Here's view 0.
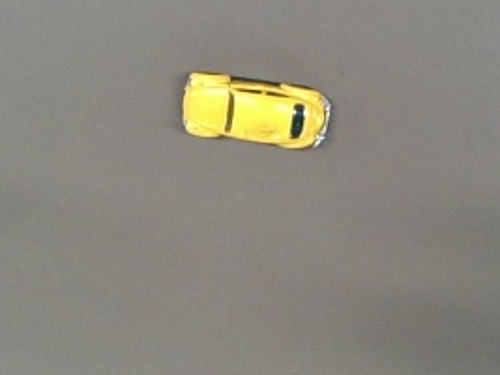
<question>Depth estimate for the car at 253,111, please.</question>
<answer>It's about 52.1 centimetres away.</answer>
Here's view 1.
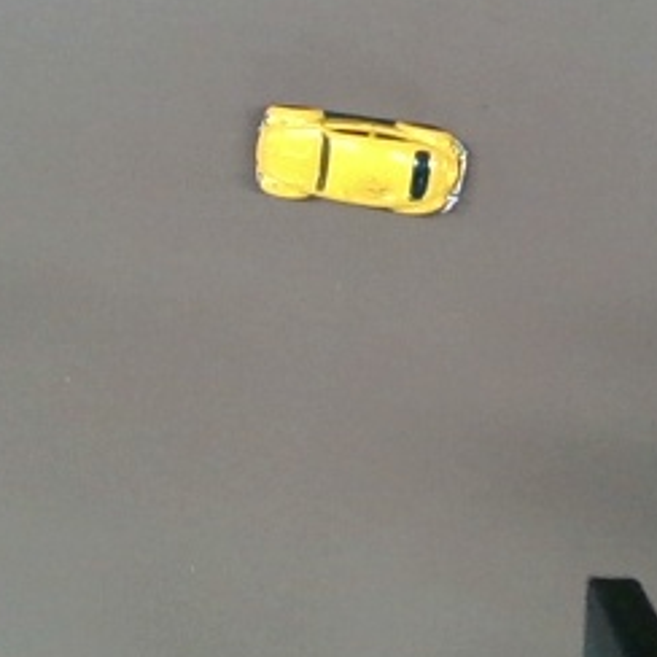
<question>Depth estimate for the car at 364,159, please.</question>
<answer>It's 52.5 centimetres away.</answer>
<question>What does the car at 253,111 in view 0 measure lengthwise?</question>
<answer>11.0 centimetres.</answer>
